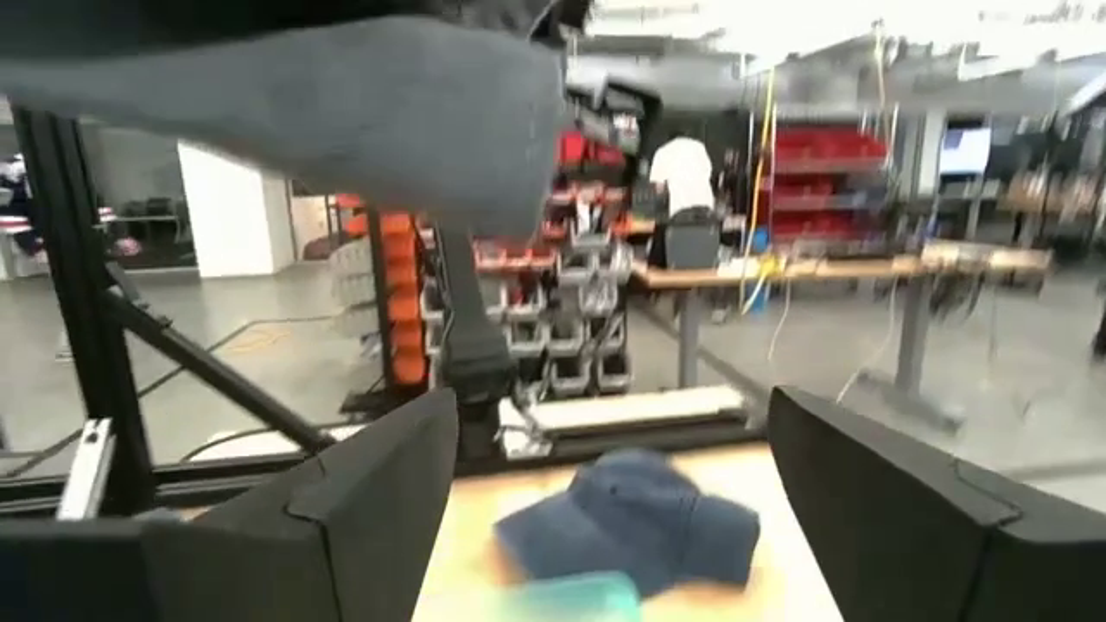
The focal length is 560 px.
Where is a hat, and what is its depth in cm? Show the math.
Pixel: (631, 524)
Endpoints: (533, 505), (756, 542)
Span in pixels = √((756 - 533)² + (542 - 505)²) = 226 px
Actual span ≈ 19.4 cm
Depth = focal length · actual span / span in pixels = 560 · 19.4 / 226 = 48.1 cm
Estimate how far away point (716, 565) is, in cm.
44.9
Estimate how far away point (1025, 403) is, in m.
2.713
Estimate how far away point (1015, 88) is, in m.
4.602
